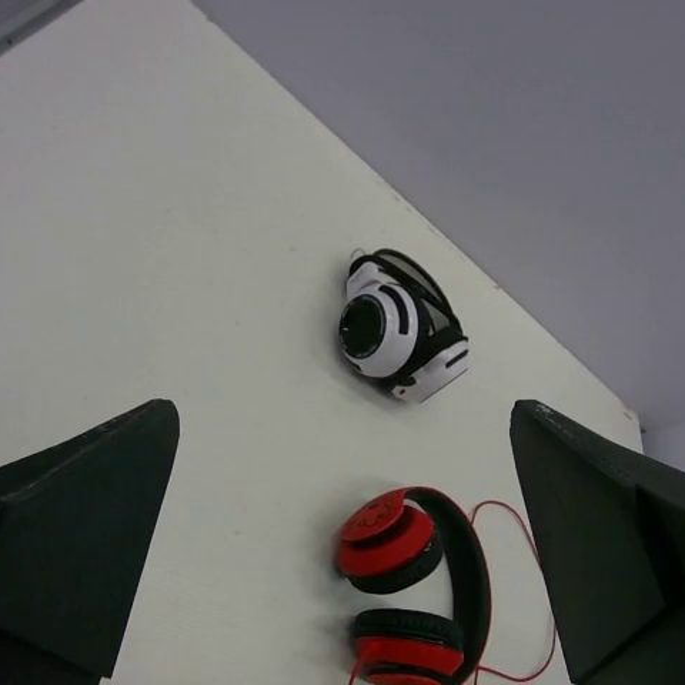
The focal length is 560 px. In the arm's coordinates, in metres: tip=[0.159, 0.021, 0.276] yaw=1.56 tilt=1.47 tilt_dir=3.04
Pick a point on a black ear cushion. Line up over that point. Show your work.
Black ear cushion: at (410, 624)
Spot straight below the gripper: (55, 569)
Error right in the image ≈ 0.240 m
Error up in the image ≈ -0.022 m
Image right, in the arm's axes = (cos(yaw), sin(yaw)) = (cos(1.56), sin(1.56)) = (0.011, 1.000)
Image up, in the arm's axes = (-sin(yaw), cos(yaw)) = (-1.000, 0.011)
Move = error right × image right + error up × image up = 0.240 × (0.011, 1.000) + (-0.022) × (-1.000, 0.011) = (0.025, 0.240) m
Target = tip + move = (0.159, 0.021) + (0.025, 0.240) = (0.184, 0.261) m
Length of the move = √(0.025² + 0.240²) = 0.241 m
Lined up before the move (within 0.02 m)? 0.241 ≥ 0.02, so no
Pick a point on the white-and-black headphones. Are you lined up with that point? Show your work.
White-and-black headphones: at (400, 331)
Spot straight below the gripper: (55, 569)
Error right in the image ≈ 0.229 m
Error up in the image ≈ 0.230 m
Image right, in the arm's axes = (cos(yaw), sin(yaw)) = (cos(1.56), sin(1.56)) = (0.011, 1.000)
Image up, in the arm's axes = (-sin(yaw), cos(yaw)) = (-1.000, 0.011)
Move = error right × image right + error up × image up = 0.229 × (0.011, 1.000) + 0.230 × (-1.000, 0.011) = (-0.227, 0.232) m
Target = tip + move = (0.159, 0.021) + (-0.227, 0.232) = (-0.068, 0.253) m
Length of the move = √((-0.227)² + 0.232²) = 0.325 m
Lined up (within 0.02 m)? 0.325 ≥ 0.02, so no
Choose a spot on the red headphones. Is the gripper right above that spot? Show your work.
Red headphones: at (394, 543)
Spot straight below the gripper: (55, 569)
Error right in the image ≈ 0.225 m
Error up in the image ≈ 0.035 m
Image right, in the arm's axes = (cos(yaw), sin(yaw)) = (cos(1.56), sin(1.56)) = (0.011, 1.000)
Image up, in the arm's axes = (-sin(yaw), cos(yaw)) = (-1.000, 0.011)
Move = error right × image right + error up × image up = 0.225 × (0.011, 1.000) + 0.035 × (-1.000, 0.011) = (-0.033, 0.225) m
Target = tip + move = (0.159, 0.021) + (-0.033, 0.225) = (0.126, 0.246) m
Length of the move = √((-0.033)² + 0.225²) = 0.227 m
Lined up (within 0.02 m)? 0.227 ≥ 0.02, so no
